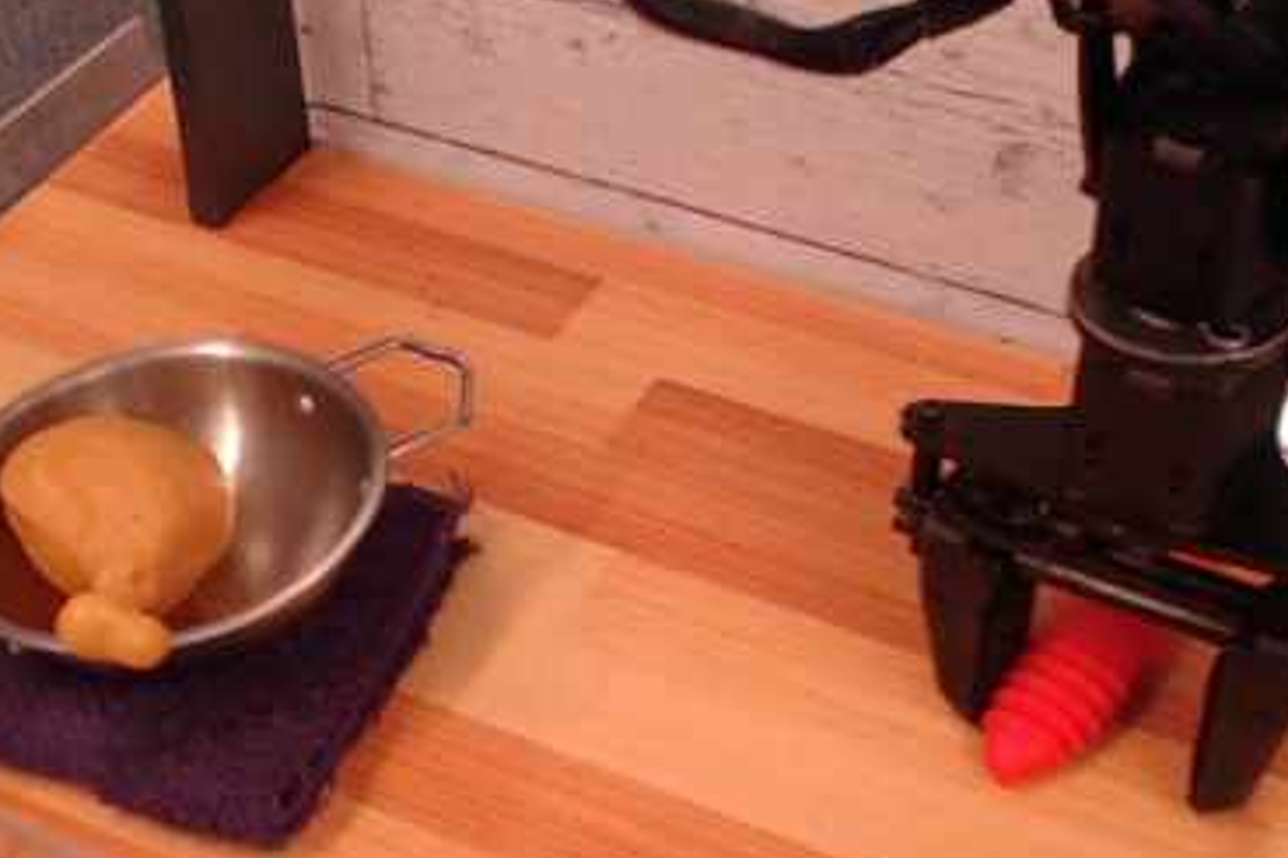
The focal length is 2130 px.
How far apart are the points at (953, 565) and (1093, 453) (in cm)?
4.4
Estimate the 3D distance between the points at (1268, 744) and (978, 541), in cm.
6.9
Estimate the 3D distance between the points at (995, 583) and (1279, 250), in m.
0.10
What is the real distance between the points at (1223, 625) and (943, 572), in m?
0.06
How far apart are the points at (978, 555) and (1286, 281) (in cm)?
8.2
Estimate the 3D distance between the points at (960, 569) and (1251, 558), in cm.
6.0
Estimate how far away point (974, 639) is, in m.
0.44
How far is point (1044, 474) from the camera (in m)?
0.41
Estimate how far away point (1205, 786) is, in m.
0.43
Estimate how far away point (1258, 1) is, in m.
0.31
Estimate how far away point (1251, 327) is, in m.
0.37
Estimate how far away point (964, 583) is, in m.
0.43
